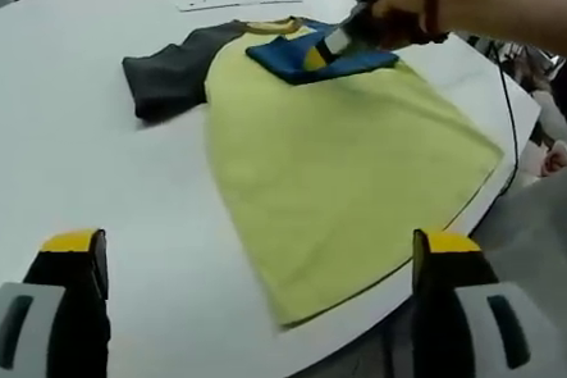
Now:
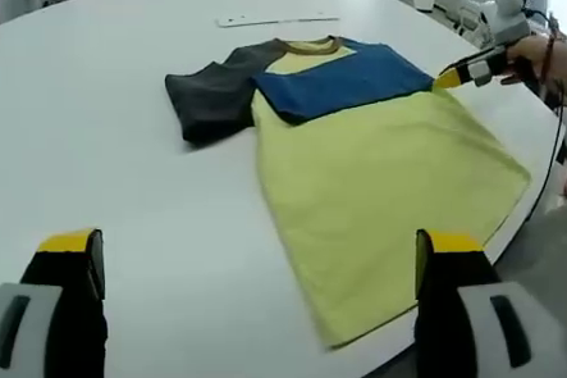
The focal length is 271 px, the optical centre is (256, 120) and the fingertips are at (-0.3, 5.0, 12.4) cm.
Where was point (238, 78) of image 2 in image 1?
[194, 58]
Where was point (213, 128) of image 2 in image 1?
[165, 105]
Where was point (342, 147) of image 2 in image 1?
[295, 122]
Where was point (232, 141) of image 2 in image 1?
[184, 117]
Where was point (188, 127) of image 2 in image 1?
[141, 104]
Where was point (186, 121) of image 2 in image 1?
[139, 99]
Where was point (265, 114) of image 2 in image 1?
[217, 91]
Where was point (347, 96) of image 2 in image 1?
[302, 72]
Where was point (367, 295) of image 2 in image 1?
[322, 272]
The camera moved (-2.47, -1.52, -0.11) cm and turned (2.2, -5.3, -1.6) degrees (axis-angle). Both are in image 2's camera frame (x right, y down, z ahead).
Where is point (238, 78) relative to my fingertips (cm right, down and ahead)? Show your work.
Match in image 1: (194, 58)
Lens distortion: too large to triangulate
Depth by eye ≈ 35.8 cm
Right of the camera = (x − centre x) × depth ÷ focal length = (238 − 256) × 35.8 ÷ 271 = -2.4 cm
Down from the camera = (y − centre y) × depth ÷ focal length = (78 − 120) × 35.8 ÷ 271 = -5.5 cm
Offset = (right, down, depth) − fingertips = (-2.4, -5.5, 35.8) − (-0.3, 5.0, 12.4) = (-2.1, -10.5, 23.4) cm
Between the fingers? no
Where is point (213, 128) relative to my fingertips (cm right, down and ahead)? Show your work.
Match in image 1: (165, 105)
Lens distortion: too large to triangulate
Depth by eye ≈ 28.7 cm
Right of the camera ≈ -4.7 cm
Down from the camera ≈ 0.9 cm
Offset = (right, down, depth) − fingertips = (-4.7, 0.9, 28.7) − (-0.3, 5.0, 12.4) = (-4.4, -4.1, 16.3) cm
Between the fingers? no
